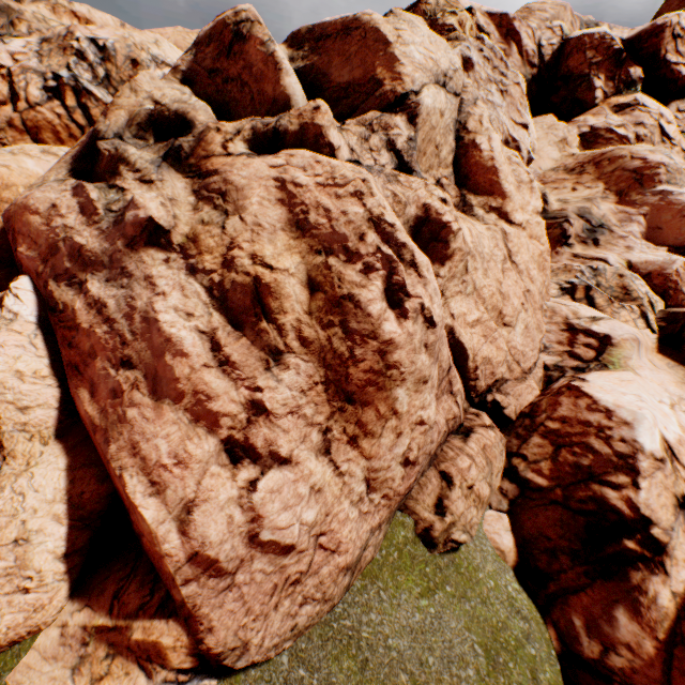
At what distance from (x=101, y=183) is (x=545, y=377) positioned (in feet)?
36.5

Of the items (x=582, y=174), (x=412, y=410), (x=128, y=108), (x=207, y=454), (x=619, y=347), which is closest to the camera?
(x=207, y=454)

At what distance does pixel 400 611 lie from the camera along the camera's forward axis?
5.35m

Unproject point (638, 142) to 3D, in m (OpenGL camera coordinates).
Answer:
(15.77, 10.64, -18.25)

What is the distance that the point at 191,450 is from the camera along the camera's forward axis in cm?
470

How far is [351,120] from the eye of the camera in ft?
25.2

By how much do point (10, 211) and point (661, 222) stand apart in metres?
19.9

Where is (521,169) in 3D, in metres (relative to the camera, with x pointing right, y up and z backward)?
(5.09, 4.90, -9.72)

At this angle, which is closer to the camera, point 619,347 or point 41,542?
point 41,542

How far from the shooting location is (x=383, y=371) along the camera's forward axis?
4.98m

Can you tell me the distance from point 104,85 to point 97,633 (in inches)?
2511

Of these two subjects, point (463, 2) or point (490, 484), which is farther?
point (463, 2)

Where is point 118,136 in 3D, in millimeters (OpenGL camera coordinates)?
(-4194, 3854, -6406)

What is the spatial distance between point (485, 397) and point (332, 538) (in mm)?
4804

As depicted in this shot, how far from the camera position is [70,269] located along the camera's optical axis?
19.2ft

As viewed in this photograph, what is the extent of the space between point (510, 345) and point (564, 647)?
5.83 metres

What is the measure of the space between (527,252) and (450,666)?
9.34 meters

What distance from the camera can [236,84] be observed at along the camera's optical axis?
7.68 meters

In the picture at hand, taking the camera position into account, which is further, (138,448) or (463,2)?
(463,2)

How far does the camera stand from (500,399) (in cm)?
799

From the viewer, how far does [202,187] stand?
244 inches

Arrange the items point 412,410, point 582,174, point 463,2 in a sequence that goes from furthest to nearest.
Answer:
point 463,2 > point 582,174 > point 412,410

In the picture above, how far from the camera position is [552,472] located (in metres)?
6.71
